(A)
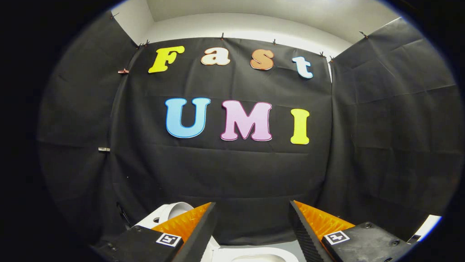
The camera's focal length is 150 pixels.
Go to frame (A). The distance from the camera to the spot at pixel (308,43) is 122 cm.
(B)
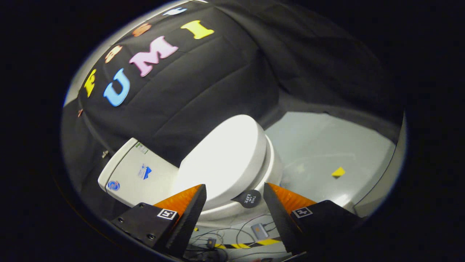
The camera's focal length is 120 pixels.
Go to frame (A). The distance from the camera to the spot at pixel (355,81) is 83 cm.
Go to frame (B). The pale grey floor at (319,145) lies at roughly 56 cm from the camera.
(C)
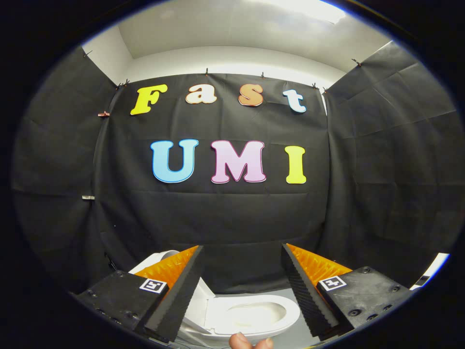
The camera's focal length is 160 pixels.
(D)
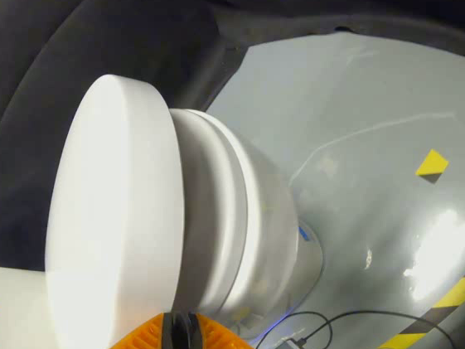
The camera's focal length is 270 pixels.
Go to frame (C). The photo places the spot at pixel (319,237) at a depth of 107 cm.
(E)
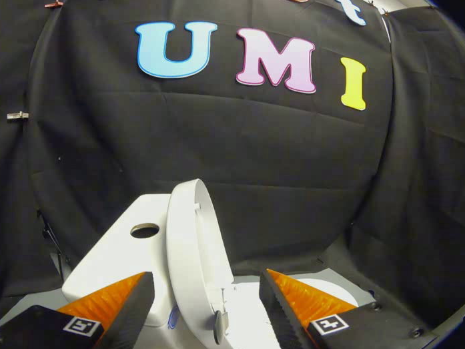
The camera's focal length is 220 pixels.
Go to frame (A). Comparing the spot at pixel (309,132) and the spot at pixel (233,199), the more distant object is the spot at pixel (309,132).
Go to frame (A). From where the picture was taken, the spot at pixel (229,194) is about 92 cm away.
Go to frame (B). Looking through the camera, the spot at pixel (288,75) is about 76 cm away.
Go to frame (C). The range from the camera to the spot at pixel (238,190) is 98 cm.
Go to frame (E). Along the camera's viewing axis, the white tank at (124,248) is 27 cm out.
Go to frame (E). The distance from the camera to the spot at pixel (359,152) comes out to 100 cm.
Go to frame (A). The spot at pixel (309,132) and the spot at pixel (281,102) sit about 35 cm from each other.
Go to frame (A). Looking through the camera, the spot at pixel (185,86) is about 99 cm away.
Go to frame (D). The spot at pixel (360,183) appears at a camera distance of 51 cm.
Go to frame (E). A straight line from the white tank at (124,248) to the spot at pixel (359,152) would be 113 cm long.
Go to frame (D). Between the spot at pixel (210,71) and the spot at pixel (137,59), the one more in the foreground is the spot at pixel (137,59).
